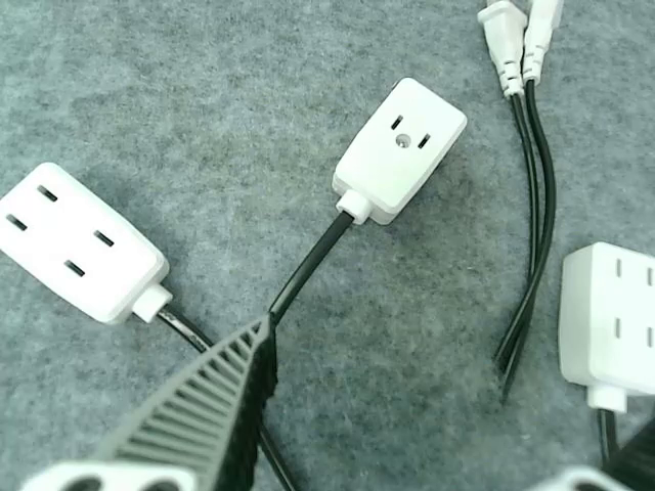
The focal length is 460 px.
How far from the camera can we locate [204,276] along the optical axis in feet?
0.440

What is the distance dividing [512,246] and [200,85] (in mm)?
112

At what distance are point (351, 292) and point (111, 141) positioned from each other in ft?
0.281

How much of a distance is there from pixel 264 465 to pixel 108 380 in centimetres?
4.7

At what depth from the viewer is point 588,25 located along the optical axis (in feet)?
0.569

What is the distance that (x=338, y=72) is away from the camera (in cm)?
15.7

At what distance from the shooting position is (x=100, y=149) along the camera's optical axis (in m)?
0.140

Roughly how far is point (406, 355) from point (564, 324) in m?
0.049

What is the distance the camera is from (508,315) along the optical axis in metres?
0.142

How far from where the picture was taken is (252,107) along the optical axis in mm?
150

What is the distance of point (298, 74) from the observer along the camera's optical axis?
0.509 ft

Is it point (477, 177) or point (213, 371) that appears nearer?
point (213, 371)

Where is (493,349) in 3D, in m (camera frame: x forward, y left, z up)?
(0.139, -0.053, -0.032)

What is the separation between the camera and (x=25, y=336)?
0.407 ft

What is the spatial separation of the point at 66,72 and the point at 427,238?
0.124 meters

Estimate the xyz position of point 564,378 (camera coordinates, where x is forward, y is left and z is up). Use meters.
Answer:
(0.140, -0.074, -0.041)

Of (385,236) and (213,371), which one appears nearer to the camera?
(213,371)

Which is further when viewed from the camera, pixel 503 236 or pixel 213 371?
pixel 503 236

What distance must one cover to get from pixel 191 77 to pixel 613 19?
0.157m

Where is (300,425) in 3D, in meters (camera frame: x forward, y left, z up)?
(0.127, 0.005, -0.050)

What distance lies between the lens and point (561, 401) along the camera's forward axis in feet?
0.453
